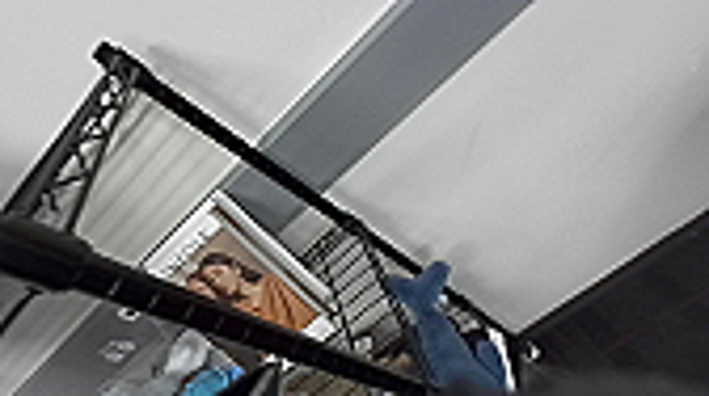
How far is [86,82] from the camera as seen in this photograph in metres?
0.461

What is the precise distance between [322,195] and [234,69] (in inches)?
9.90

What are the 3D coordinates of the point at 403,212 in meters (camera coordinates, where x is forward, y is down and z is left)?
(0.736, 0.023, -0.117)

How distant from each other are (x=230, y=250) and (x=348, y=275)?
269 mm

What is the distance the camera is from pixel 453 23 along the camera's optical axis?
51.6 cm

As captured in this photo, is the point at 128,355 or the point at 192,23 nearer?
the point at 192,23

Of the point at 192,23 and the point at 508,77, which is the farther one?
the point at 508,77

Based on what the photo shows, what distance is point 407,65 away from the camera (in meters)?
0.537

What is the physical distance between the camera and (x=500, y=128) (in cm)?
66.9

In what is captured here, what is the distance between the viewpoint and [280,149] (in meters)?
0.557

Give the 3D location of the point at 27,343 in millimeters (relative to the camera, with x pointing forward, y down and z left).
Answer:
(712, 277, 617)

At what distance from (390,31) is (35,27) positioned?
422mm

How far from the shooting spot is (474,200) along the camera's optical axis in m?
0.767

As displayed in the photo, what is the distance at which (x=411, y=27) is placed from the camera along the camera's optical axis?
50.6 cm

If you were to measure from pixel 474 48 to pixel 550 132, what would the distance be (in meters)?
0.270

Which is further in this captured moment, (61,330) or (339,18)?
(61,330)

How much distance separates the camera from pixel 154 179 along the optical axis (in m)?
0.561

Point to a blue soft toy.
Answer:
(445,339)
